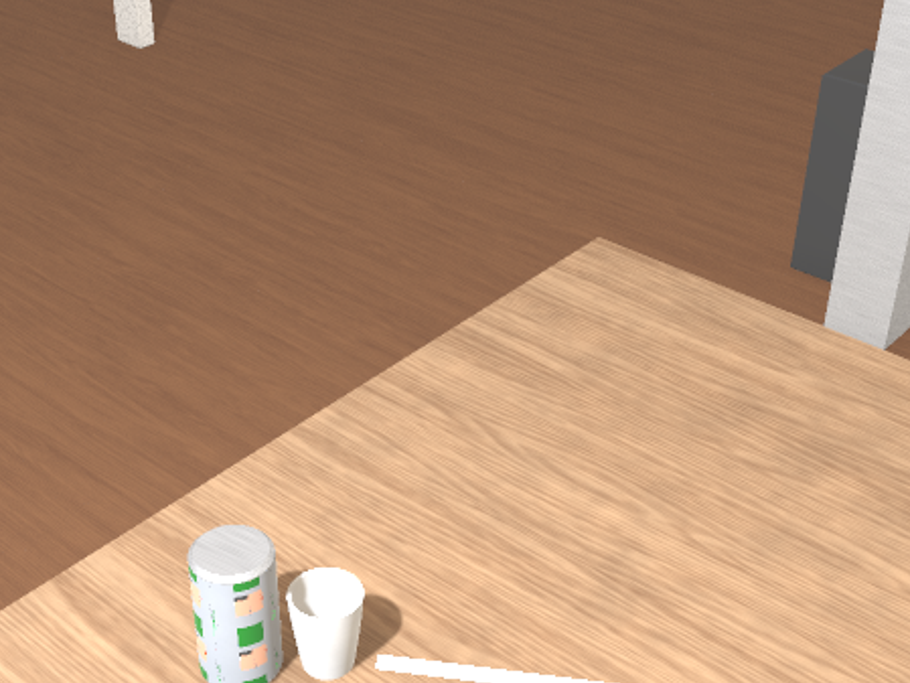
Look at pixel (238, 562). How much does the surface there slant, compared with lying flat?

~1 degree

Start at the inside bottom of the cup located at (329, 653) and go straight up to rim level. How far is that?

~6.4 cm

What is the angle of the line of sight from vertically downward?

~57 degrees

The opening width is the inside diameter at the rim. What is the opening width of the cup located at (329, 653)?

~5.4 cm

